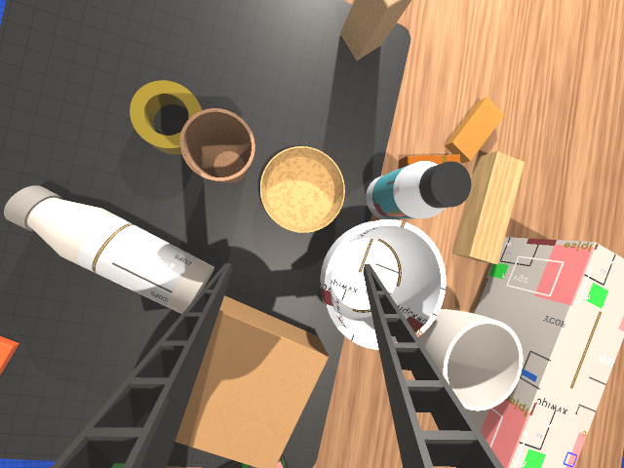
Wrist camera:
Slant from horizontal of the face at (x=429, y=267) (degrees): 84
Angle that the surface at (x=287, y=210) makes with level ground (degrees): 0
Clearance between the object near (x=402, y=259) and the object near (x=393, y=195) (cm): 0.5
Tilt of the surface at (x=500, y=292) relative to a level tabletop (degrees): 90
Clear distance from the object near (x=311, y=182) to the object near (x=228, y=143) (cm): 1.3
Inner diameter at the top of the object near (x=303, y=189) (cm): 7.3
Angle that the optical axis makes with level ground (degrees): 79
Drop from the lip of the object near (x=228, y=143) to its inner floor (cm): 6.4
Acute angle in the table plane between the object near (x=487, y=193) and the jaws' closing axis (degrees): 75
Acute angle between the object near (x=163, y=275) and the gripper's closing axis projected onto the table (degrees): 30
